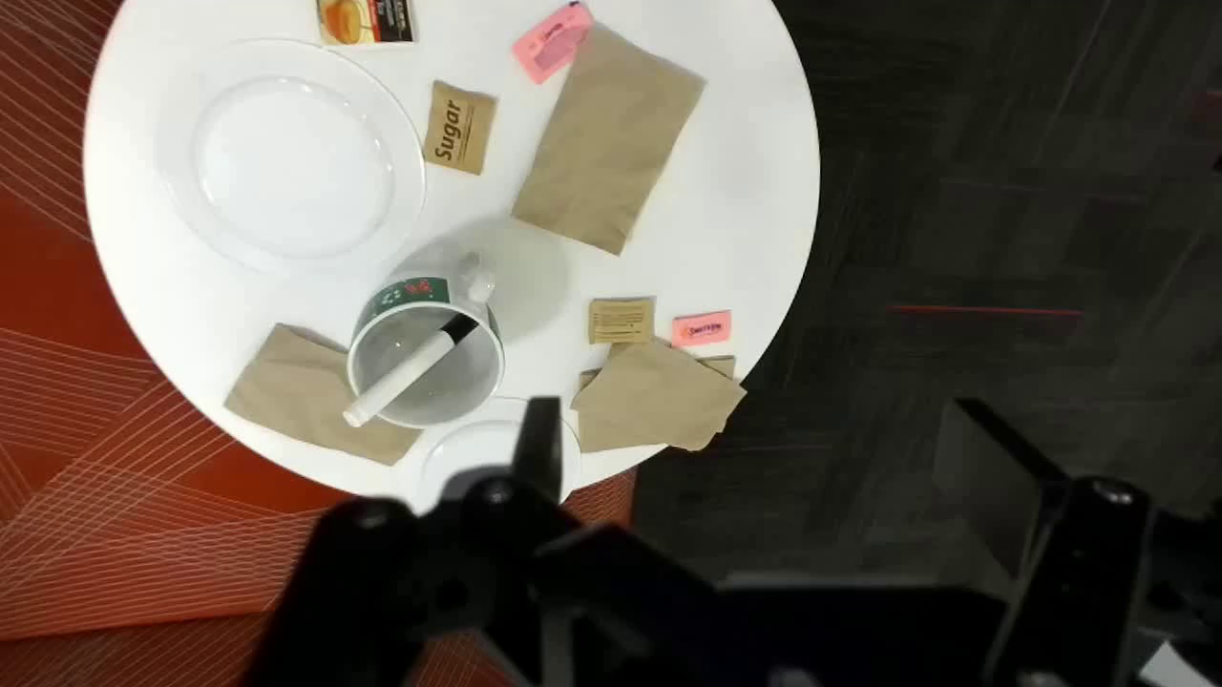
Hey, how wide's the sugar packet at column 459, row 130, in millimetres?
47 mm
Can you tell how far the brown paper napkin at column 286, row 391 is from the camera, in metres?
0.639 m
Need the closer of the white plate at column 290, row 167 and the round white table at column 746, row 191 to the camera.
the white plate
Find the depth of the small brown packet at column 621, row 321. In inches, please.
26.6 in
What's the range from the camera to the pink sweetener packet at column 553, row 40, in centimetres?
53.2 cm
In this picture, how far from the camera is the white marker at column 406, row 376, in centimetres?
57.0 cm
